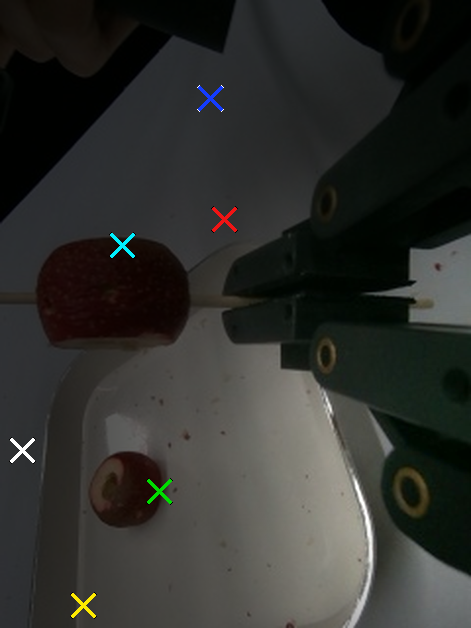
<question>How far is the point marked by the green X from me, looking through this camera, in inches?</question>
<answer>approximately 6.6 inches</answer>
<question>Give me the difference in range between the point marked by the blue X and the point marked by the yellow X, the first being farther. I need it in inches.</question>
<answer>approximately 5.5 inches</answer>
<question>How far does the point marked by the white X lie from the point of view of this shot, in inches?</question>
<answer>approximately 10.3 inches</answer>
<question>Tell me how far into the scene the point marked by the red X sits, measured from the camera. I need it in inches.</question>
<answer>approximately 9.2 inches</answer>
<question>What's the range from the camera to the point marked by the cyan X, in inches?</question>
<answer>approximately 3.1 inches</answer>
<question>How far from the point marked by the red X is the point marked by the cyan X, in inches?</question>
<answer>approximately 6.4 inches</answer>
